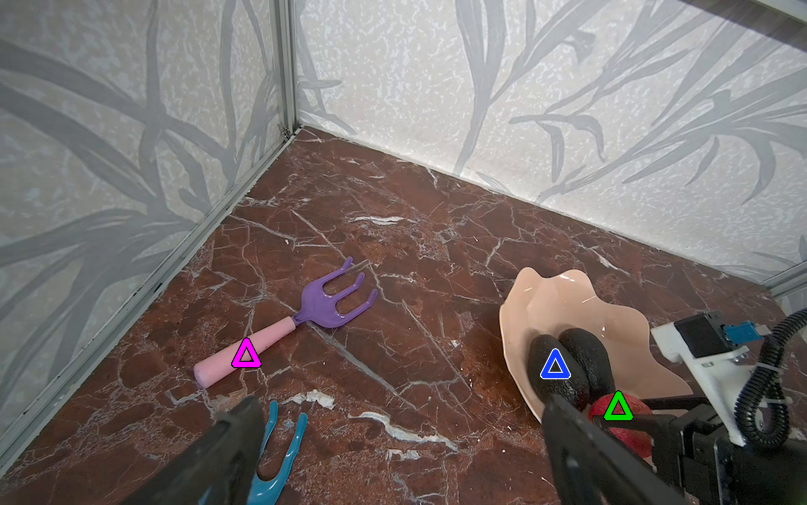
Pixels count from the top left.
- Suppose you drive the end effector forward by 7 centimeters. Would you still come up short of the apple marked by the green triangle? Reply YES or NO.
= YES.
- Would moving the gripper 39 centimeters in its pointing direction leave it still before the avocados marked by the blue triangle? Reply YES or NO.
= NO.
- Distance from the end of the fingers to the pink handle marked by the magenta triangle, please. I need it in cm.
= 27.6
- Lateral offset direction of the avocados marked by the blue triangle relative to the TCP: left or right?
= right
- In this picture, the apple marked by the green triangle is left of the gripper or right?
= right
